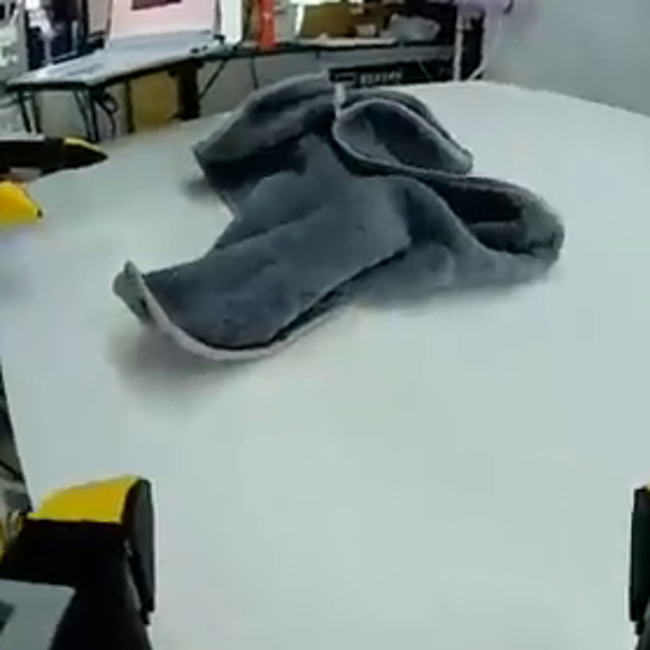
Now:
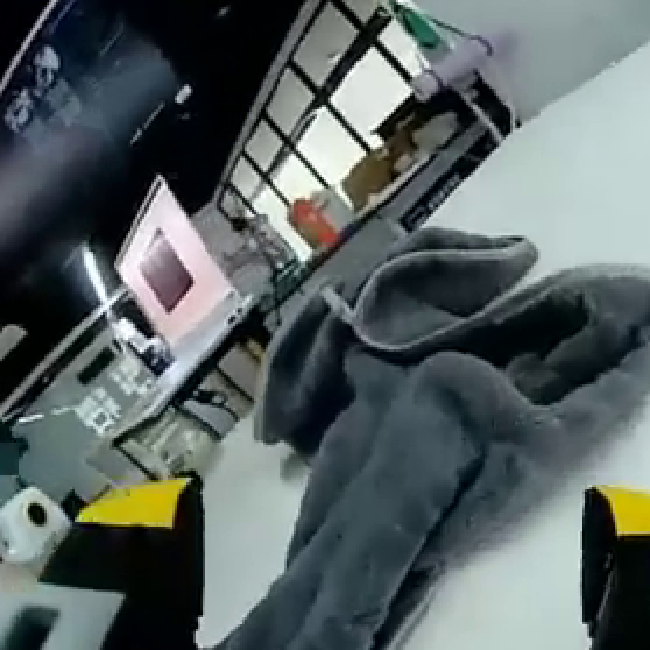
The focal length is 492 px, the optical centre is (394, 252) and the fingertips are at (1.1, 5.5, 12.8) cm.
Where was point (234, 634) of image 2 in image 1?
[183, 266]
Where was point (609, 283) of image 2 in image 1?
[541, 210]
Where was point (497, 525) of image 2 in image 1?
[407, 292]
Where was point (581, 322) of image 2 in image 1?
[511, 218]
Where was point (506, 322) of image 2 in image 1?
[461, 188]
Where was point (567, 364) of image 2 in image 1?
[484, 235]
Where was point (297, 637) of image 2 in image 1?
[239, 289]
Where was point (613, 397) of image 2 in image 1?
[510, 268]
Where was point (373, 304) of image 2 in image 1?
[354, 117]
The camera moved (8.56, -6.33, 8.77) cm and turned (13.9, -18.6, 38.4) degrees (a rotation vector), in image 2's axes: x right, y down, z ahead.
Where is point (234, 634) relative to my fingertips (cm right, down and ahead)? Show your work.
In image 1: (183, 266)
Lens distortion: too large to triangulate
Estimated depth ~ 16.8 cm
Right of the camera ~ -7.5 cm
Down from the camera ~ 17.8 cm
From the fingertips = (right, down, depth) - fingertips = (-7.5, 17.8, 16.8) - (1.1, 5.5, 12.8) = (-8.6, 12.3, 4.0) cm
Between the fingers? no
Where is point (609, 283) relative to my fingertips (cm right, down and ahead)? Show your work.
In image 1: (541, 210)
Lens distortion: too large to triangulate
Estimated depth ~ 20.3 cm
Right of the camera ~ 9.5 cm
Down from the camera ~ 1.3 cm
From the fingertips = (right, down, depth) - fingertips = (9.5, 1.3, 20.3) - (1.1, 5.5, 12.8) = (8.4, -4.2, 7.5) cm
Between the fingers? no
